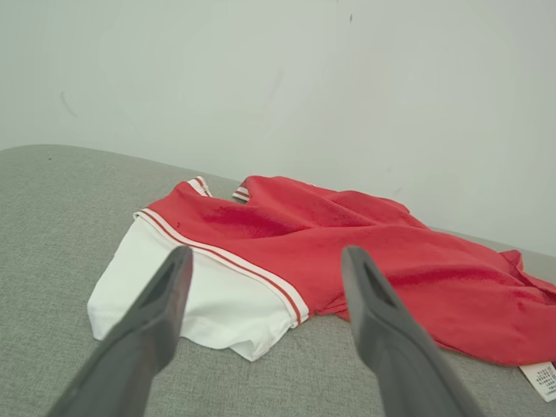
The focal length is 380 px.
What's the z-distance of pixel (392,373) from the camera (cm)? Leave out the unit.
7.0
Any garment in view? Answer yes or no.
yes
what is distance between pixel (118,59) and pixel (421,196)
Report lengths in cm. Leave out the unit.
55.1
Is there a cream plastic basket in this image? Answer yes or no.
no
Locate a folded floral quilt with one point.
not in view
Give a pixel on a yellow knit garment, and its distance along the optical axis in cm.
not in frame
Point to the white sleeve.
(201,300)
